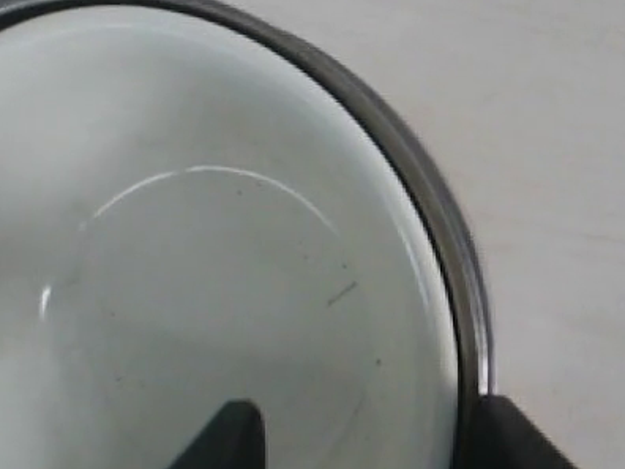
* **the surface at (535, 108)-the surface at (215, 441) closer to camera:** The surface at (215, 441)
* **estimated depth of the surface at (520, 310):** 19.9 cm
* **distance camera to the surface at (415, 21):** 21.5 cm
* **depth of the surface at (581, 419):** 19.1 cm
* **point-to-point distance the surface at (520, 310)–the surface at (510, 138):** 4.5 cm
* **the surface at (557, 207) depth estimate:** 19.5 cm
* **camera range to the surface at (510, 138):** 20.2 cm
